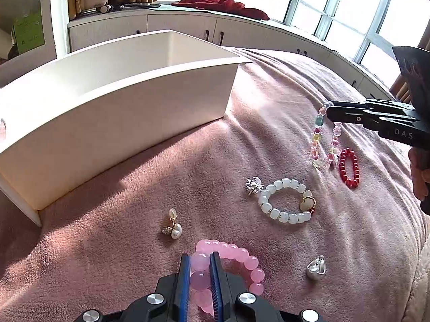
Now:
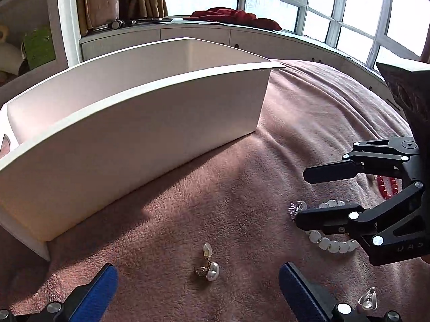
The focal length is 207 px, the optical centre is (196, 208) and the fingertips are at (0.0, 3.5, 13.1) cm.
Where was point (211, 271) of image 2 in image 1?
[175, 230]
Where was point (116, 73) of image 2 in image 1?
[103, 64]
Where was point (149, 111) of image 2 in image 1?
[131, 100]
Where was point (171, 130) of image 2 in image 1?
[148, 114]
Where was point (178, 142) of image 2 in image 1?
[153, 124]
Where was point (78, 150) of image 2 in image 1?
[72, 131]
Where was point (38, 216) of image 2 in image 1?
[34, 188]
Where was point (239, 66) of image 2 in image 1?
[214, 61]
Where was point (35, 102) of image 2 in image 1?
[29, 89]
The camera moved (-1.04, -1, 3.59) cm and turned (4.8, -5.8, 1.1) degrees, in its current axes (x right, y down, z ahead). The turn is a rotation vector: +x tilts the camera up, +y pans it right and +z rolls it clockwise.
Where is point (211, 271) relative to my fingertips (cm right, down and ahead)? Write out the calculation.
Match in image 1: (175, 230)
Lens distortion: too large to triangulate
Estimated depth: about 14.1 cm
Right of the camera = (x - centre x) * depth / focal length = (211 - 196) * 14.1 / 207 = 1.0 cm
Down from the camera = (y - centre y) * depth / focal length = (271 - 208) * 14.1 / 207 = 4.3 cm
Offset = (right, down, depth) - fingertips = (1.0, 4.3, 14.1) - (0.0, 3.5, 13.1) = (1.0, 0.8, 1.0) cm
Is that point where the fingertips would close? maybe
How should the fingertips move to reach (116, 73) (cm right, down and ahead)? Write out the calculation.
Match in image 1: (103, 64)
Lens distortion: too large to triangulate
Estimated depth: about 22.0 cm
Right of the camera: about -10.7 cm
Down from the camera: about -18.2 cm
Offset = (right, down, depth) - fingertips = (-10.7, -18.2, 22.0) - (0.0, 3.5, 13.1) = (-10.7, -21.7, 8.9) cm
Is that point where the fingertips would close? no
